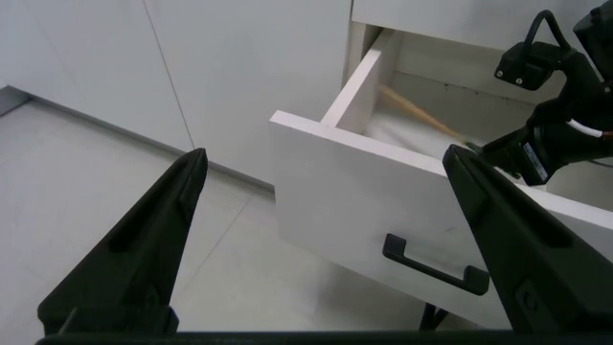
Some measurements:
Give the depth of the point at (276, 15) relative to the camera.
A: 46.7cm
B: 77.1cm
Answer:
A
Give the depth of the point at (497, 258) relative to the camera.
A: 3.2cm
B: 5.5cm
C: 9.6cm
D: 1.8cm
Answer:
C
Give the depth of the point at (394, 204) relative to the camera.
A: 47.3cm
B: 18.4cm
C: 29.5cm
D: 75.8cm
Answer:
C
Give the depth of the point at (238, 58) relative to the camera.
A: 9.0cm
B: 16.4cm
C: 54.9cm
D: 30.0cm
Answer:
C
